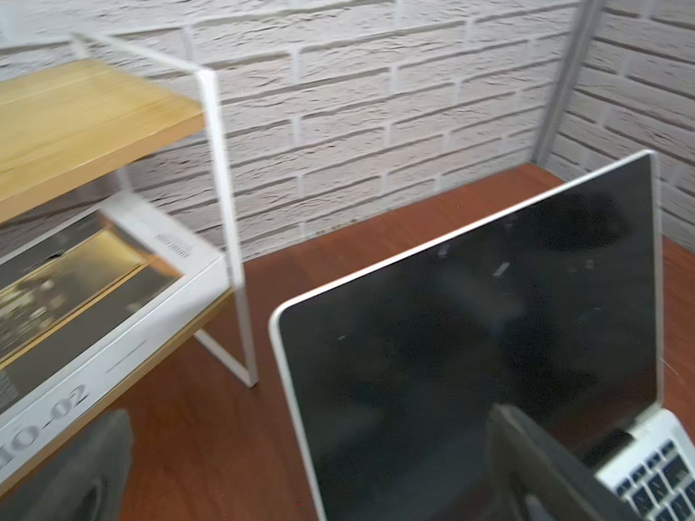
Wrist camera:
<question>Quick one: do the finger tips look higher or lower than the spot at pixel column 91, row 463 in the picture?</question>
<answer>higher</answer>
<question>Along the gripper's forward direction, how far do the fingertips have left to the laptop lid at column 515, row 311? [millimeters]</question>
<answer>about 120 mm</answer>
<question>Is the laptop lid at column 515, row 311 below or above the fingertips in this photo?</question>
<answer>above</answer>
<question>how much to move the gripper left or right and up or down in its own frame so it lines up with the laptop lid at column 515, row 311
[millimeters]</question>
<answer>right 128 mm, down 72 mm</answer>
